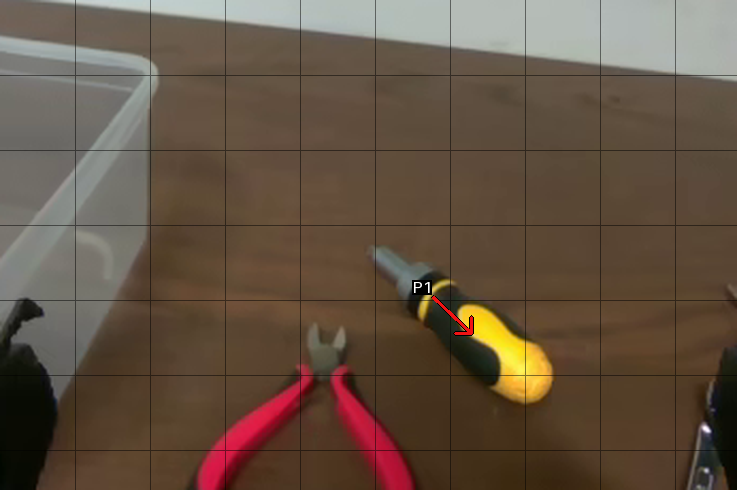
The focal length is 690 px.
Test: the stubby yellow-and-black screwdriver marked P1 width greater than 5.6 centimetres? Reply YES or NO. NO.
